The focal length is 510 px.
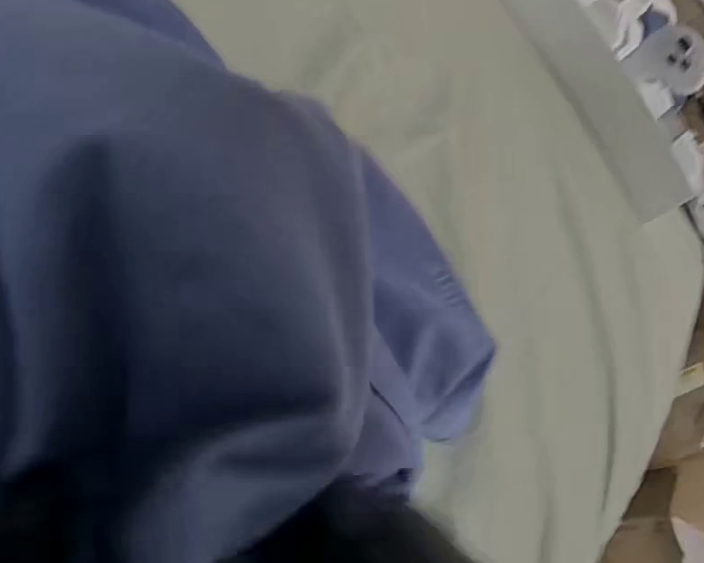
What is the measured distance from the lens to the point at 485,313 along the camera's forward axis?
8.97 inches

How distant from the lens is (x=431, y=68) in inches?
11.27

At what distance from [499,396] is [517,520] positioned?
5.4 centimetres

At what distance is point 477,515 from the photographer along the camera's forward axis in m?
0.187

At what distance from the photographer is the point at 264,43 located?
0.660 feet

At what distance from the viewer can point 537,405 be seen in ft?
0.764

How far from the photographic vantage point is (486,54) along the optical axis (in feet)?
1.167

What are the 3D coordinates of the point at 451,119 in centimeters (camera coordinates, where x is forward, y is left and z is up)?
(27.5, -5.8, 8.6)

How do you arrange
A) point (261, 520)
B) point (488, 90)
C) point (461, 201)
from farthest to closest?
point (488, 90), point (461, 201), point (261, 520)

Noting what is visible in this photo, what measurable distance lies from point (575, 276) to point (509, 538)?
0.164 metres

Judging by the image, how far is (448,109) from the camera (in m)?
0.278

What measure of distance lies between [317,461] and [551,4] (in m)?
0.502

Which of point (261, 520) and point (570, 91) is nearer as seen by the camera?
point (261, 520)

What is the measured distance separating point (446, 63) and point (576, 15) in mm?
236

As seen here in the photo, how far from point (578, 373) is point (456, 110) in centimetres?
15.7

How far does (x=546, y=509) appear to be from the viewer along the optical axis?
21.7cm

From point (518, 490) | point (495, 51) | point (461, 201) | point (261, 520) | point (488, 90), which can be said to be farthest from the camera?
point (495, 51)

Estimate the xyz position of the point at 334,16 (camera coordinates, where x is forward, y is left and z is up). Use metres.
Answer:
(0.245, 0.002, 0.135)

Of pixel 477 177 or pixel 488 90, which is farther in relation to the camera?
pixel 488 90

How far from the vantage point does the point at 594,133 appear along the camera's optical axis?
1.494 feet

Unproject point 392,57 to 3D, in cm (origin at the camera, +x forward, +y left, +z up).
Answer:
(26.3, -2.7, 11.8)

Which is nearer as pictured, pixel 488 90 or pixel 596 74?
pixel 488 90

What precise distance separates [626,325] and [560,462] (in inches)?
5.90
